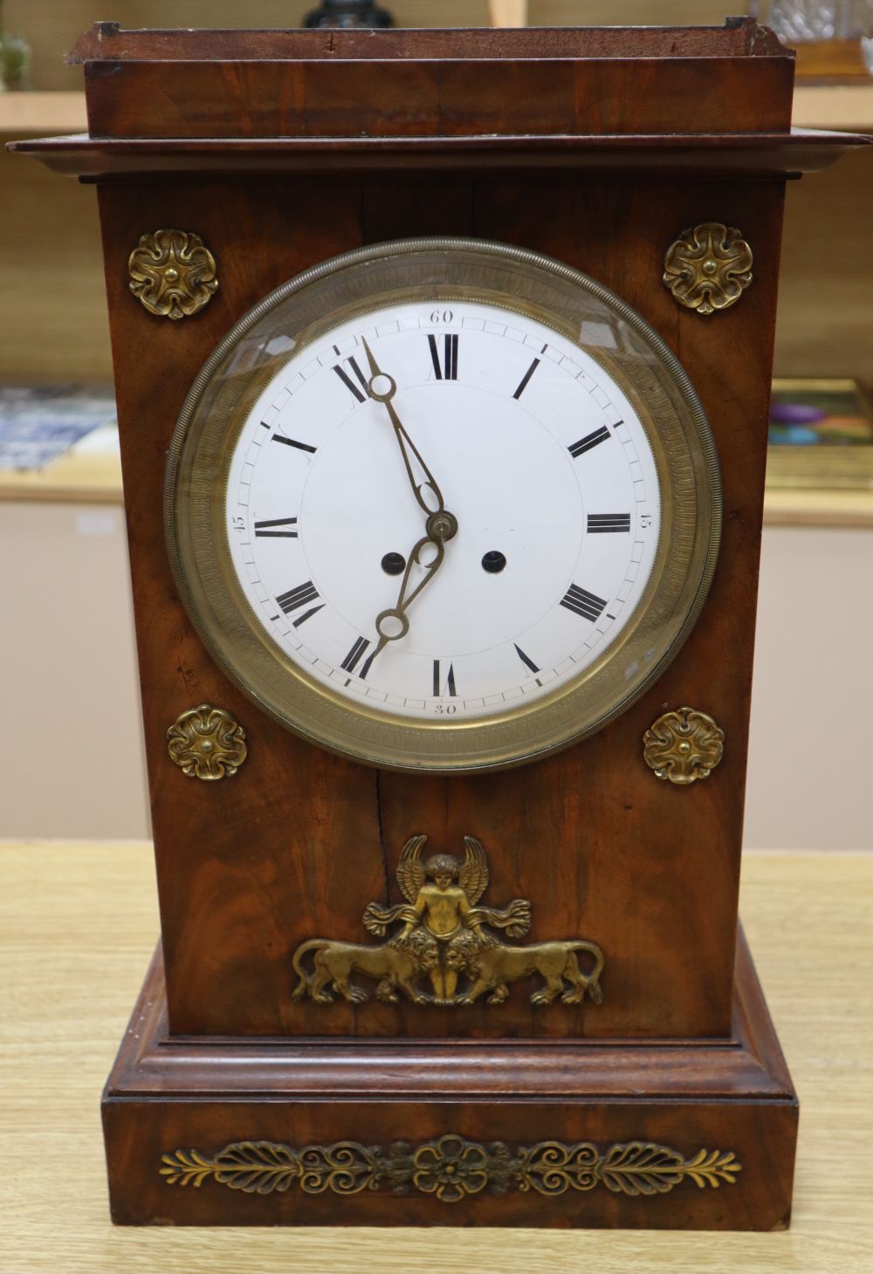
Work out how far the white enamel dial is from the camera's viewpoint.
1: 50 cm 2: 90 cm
2: 90 cm
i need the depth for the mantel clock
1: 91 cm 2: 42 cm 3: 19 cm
1: 91 cm
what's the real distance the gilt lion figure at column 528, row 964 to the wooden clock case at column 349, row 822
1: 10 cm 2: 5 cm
1: 10 cm
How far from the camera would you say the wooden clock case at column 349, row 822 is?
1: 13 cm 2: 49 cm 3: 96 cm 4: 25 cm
3: 96 cm
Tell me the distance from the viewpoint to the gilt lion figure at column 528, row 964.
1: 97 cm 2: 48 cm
1: 97 cm
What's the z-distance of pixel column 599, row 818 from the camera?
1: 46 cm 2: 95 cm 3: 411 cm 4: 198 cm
2: 95 cm
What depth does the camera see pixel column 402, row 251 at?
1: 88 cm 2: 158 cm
1: 88 cm
